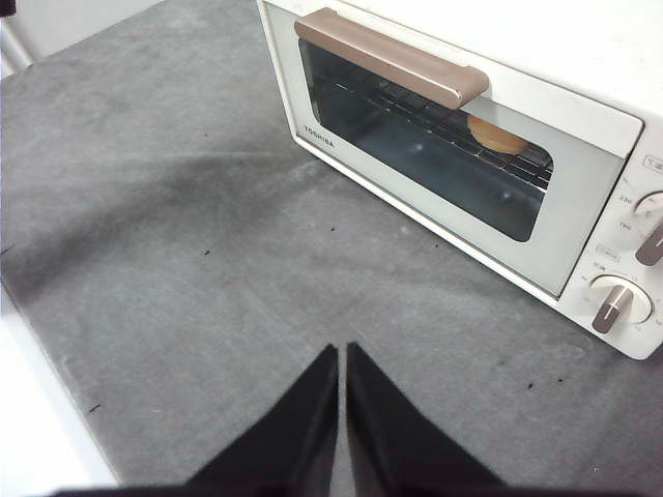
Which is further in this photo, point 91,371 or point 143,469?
point 91,371

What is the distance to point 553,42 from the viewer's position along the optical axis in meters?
0.237

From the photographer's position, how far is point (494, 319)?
1.225ft

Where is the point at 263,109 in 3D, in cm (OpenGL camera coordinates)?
(-9.2, 16.8, -56.8)

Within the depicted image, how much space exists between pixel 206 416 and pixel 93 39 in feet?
2.109

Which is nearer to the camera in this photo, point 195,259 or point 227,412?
point 227,412

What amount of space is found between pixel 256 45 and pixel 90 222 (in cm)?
33.9

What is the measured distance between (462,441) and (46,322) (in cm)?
36.3

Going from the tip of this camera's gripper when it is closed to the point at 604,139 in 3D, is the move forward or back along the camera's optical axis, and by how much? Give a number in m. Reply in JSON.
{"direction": "forward", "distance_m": 0.106}

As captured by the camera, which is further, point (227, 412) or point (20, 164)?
point (20, 164)

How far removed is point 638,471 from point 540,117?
23.7 cm

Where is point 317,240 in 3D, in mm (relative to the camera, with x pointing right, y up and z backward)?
(-21, 6, -439)

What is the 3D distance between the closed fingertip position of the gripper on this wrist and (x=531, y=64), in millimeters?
188

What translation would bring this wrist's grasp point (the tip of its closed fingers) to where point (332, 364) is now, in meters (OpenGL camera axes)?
(-0.003, 0.002, 0.015)

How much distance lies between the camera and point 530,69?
0.767 ft

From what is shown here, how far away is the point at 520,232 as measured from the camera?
326 millimetres

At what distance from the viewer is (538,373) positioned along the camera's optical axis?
0.345 metres

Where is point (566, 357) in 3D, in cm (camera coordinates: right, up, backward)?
(16.8, -8.3, -34.9)

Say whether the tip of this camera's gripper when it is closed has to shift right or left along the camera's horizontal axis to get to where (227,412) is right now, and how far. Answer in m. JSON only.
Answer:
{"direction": "left", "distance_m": 0.085}

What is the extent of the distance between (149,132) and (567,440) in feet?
1.733

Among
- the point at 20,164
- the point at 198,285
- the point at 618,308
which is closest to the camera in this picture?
the point at 618,308

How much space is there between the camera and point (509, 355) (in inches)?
13.97

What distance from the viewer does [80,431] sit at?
0.354 m

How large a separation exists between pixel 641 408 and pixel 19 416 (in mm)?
462

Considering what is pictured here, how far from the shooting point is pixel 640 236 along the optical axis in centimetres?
25.0

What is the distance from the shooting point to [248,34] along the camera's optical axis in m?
0.676

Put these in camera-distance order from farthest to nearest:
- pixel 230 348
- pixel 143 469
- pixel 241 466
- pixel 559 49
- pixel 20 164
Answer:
1. pixel 20 164
2. pixel 230 348
3. pixel 143 469
4. pixel 559 49
5. pixel 241 466
